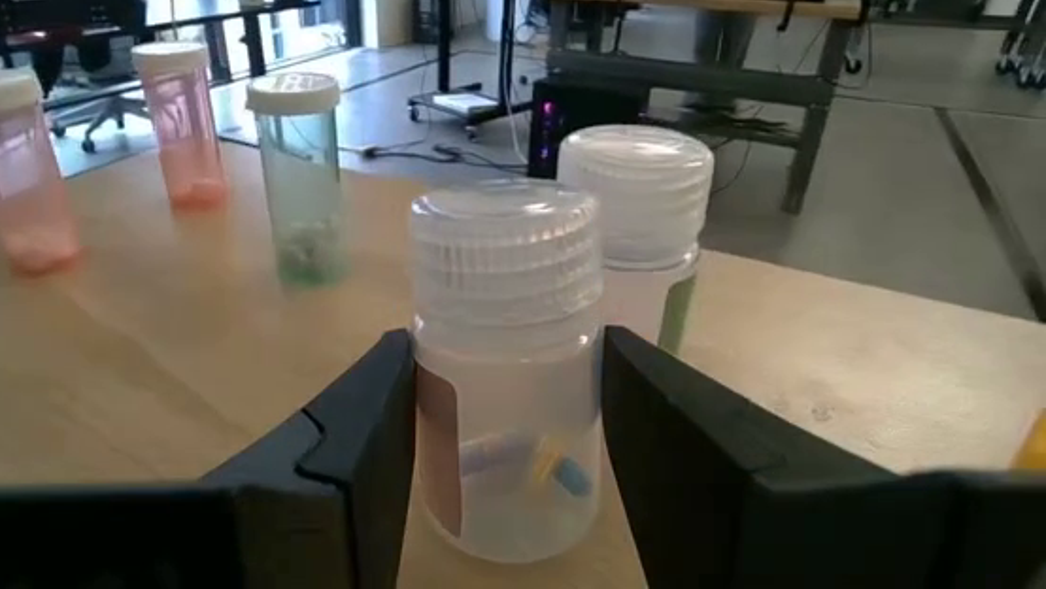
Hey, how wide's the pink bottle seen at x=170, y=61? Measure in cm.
2 centimetres
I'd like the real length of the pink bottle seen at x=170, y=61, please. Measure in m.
0.06 metres
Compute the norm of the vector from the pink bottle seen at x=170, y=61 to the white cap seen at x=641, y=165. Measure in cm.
17 centimetres
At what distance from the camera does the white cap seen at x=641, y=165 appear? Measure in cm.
13 centimetres
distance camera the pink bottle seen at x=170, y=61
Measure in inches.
9 inches
